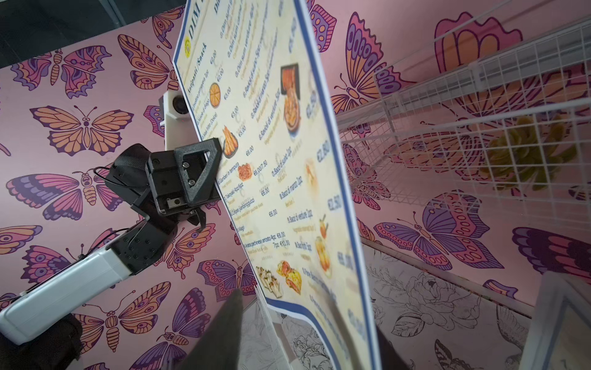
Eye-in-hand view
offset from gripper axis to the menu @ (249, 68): 3 cm to the left; 9 cm up
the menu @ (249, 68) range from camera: 13 cm
